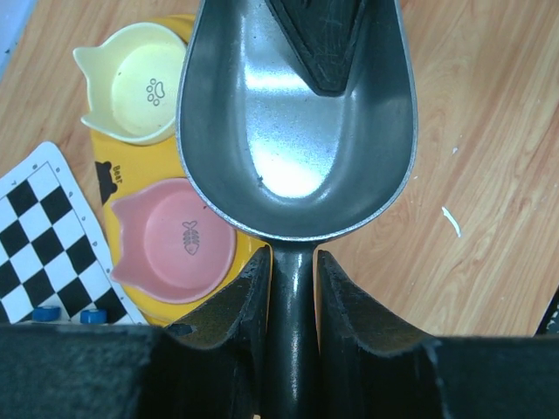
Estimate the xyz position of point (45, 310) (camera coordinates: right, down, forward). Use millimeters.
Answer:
(-270, 117, 446)

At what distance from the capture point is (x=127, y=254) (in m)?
0.403

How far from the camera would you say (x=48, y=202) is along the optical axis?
0.485 m

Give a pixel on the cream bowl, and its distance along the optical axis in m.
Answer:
(136, 83), 0.435 m

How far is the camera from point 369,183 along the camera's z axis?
0.467 ft

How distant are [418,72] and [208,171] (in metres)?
0.328

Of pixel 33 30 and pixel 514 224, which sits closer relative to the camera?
pixel 514 224

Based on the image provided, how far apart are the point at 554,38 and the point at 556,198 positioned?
0.159 meters

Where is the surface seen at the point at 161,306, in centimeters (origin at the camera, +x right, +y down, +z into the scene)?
(-12.0, 9.9, 38.8)

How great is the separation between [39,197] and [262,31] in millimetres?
448

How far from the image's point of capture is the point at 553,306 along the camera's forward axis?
13.27 inches

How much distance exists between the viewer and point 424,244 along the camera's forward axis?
370 mm

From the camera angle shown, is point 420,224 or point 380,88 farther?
point 420,224

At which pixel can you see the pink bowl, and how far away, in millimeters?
[175,240], 418 millimeters

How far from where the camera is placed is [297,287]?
103mm

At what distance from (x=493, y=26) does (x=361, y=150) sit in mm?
330

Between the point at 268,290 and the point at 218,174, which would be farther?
the point at 218,174

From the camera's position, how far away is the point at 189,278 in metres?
0.409

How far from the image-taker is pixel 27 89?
511mm

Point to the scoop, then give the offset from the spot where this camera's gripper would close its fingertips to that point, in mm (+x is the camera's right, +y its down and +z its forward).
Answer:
[297, 131], offset (1, -51, 7)
